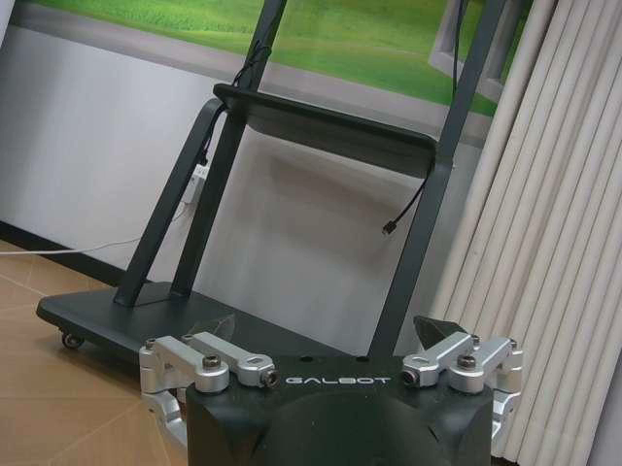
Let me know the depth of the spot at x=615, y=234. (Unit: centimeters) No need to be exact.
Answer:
around 77 cm
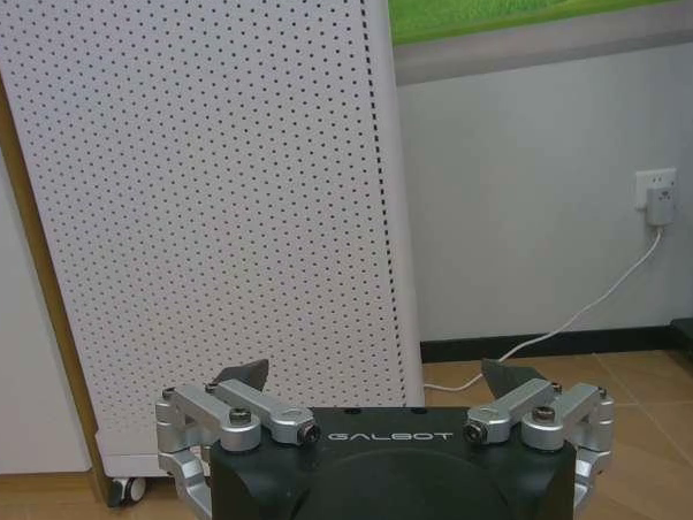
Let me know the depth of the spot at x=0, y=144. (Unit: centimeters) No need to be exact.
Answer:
around 66 cm
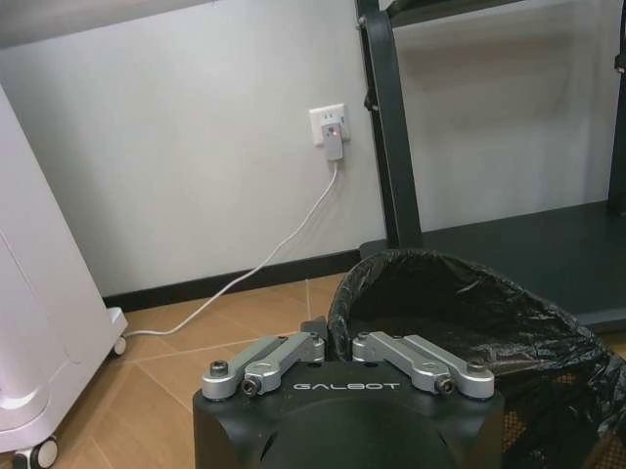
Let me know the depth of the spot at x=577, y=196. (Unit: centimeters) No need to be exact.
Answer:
around 100 cm
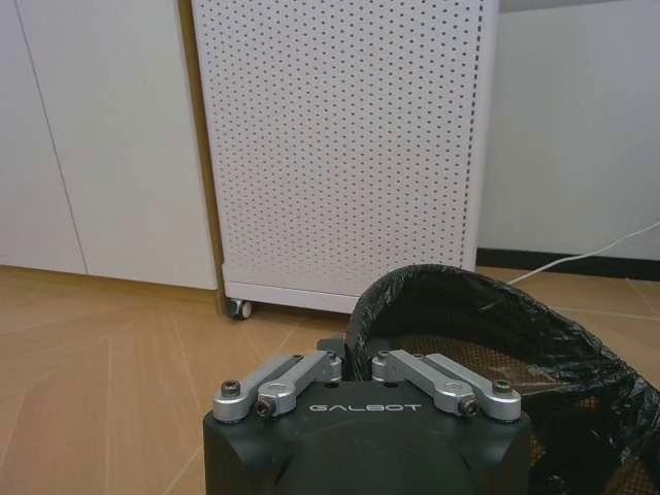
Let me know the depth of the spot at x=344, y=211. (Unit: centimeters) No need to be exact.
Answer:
around 80 cm
